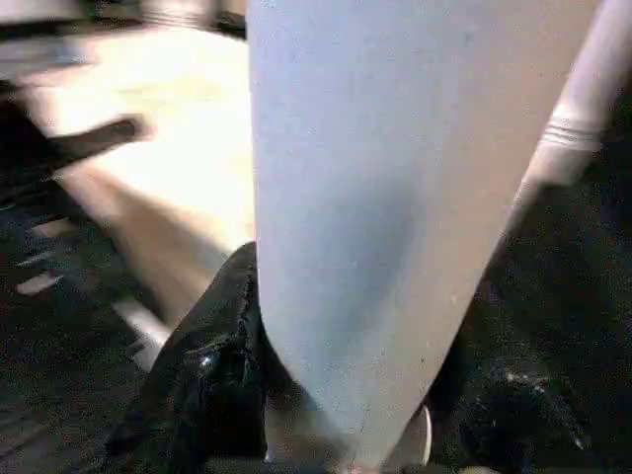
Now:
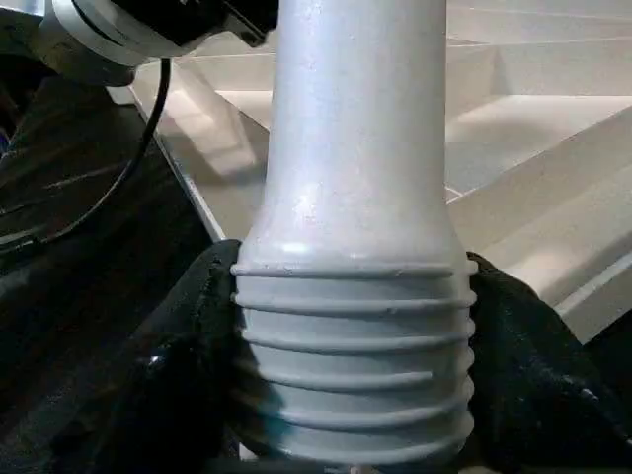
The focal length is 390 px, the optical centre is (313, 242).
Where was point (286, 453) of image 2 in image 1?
out of view
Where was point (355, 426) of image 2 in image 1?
out of view
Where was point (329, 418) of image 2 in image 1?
out of view
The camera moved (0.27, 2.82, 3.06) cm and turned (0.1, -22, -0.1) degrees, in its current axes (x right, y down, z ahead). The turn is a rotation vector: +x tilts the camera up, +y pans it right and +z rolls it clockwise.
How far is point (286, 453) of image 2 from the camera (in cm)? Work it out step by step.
In image 1: out of view, so can't triangulate
Depth by eye ≈ 7.1 cm
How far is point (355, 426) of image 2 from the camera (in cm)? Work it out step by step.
In image 1: out of view, so can't triangulate
Depth by eye ≈ 6.8 cm
